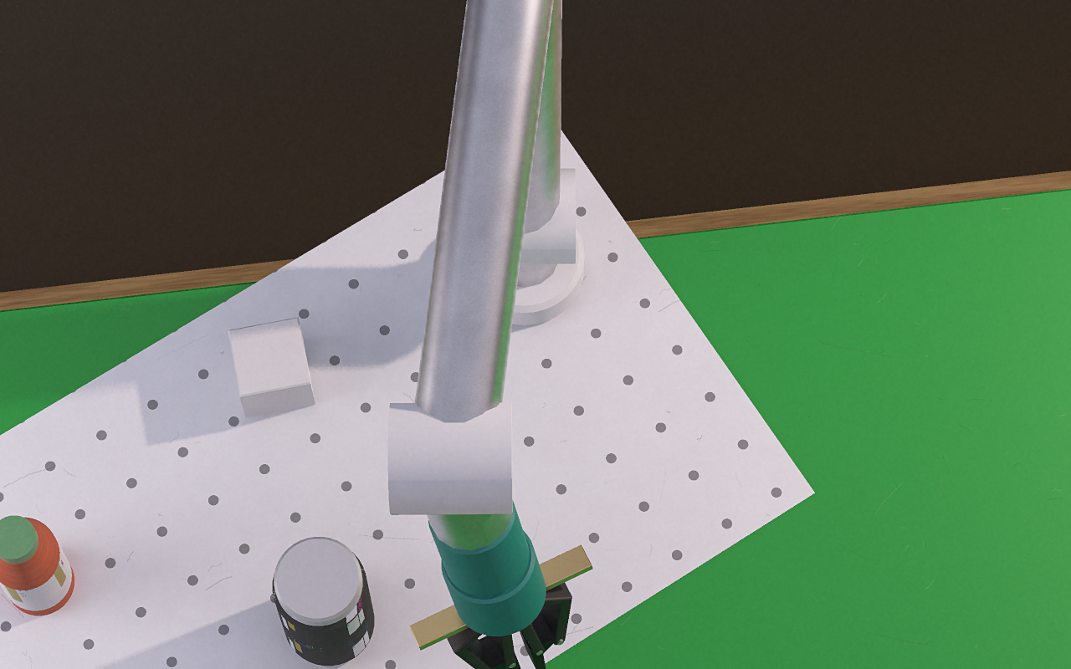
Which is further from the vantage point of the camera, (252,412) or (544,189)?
(252,412)

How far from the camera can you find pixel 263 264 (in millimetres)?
2959

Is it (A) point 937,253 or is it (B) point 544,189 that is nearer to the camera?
(B) point 544,189

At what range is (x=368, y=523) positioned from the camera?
2.23 meters

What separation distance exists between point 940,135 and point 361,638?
933 millimetres

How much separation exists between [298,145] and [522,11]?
2.917ft

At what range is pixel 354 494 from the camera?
7.349 feet

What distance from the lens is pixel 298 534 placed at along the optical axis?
7.318ft

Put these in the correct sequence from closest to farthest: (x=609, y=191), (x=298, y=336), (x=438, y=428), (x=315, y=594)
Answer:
(x=438, y=428) → (x=315, y=594) → (x=298, y=336) → (x=609, y=191)

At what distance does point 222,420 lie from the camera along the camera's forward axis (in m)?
2.26

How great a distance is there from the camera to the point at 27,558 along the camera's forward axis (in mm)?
2108

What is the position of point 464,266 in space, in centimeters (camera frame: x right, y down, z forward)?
(-4.1, -3.9, 182.8)

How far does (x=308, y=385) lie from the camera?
2218 millimetres

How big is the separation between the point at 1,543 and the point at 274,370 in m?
0.24

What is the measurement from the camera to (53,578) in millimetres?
2151

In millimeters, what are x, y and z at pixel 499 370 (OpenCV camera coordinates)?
(-21, 21, 1837)

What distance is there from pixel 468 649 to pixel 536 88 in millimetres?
387
